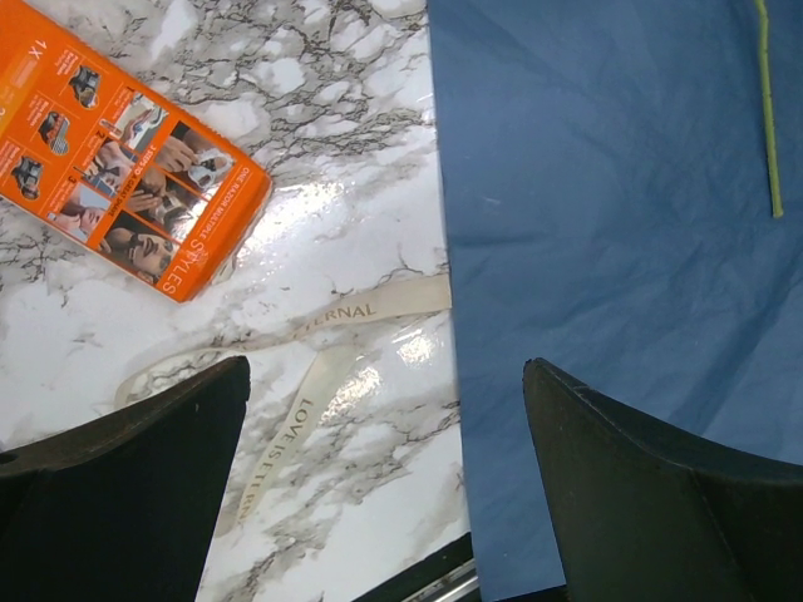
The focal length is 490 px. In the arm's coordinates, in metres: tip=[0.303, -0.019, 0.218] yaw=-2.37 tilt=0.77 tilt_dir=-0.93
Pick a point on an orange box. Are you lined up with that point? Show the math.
Orange box: pixel (104, 159)
Spot straight below the gripper: (359, 302)
Gap right in the image ≈ -0.150 m
Gap up in the image ≈ 0.089 m
Image right, in the arm's axes = (cos(yaw), sin(yaw)) = (cos(-2.37), sin(-2.37)) = (-0.717, -0.697)
Image up, in the arm's axes = (-sin(yaw), cos(yaw)) = (0.697, -0.717)
Move = gap right × image right + gap up × image up = -0.150 × (-0.717, -0.697) + 0.089 × (0.697, -0.717) = (0.170, 0.041) m
Goal = tip + move = (0.303, -0.019) + (0.170, 0.041) = (0.473, 0.022) m
Length of the move = √(0.170² + 0.041²) = 0.175 m
Lined up (within 0.02 m)? 0.175 ≥ 0.02, so no
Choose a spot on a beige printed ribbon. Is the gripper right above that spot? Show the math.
Beige printed ribbon: pixel (422, 295)
Spot straight below the gripper: (359, 302)
Gap right in the image ≈ 0.045 m
Gap up in the image ≈ 0.003 m
Image right, in the arm's axes = (cos(yaw), sin(yaw)) = (cos(-2.37), sin(-2.37)) = (-0.717, -0.697)
Image up, in the arm's axes = (-sin(yaw), cos(yaw)) = (0.697, -0.717)
Move = gap right × image right + gap up × image up = 0.045 × (-0.717, -0.697) + 0.003 × (0.697, -0.717) = (-0.030, -0.034) m
Goal = tip + move = (0.303, -0.019) + (-0.030, -0.034) = (0.273, -0.053) m
Length of the move = √((-0.030)² + (-0.034)²) = 0.045 m
Lined up (within 0.02 m)? 0.045 ≥ 0.02, so no
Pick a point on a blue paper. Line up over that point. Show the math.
Blue paper: pixel (620, 251)
Spot straight below the gripper: (359, 302)
Gap right in the image ≈ 0.195 m
Gap up in the image ≈ 0.036 m
Image right, in the arm's axes = (cos(yaw), sin(yaw)) = (cos(-2.37), sin(-2.37)) = (-0.717, -0.697)
Image up, in the arm's axes = (-sin(yaw), cos(yaw)) = (0.697, -0.717)
Move = gap right × image right + gap up × image up = 0.195 × (-0.717, -0.697) + 0.036 × (0.697, -0.717) = (-0.115, -0.162) m
Goal = tip + move = (0.303, -0.019) + (-0.115, -0.162) = (0.188, -0.181) m
Length of the move = √((-0.115)² + (-0.162)²) = 0.199 m
Lined up before moving (within 0.02 m)? 0.199 ≥ 0.02, so no
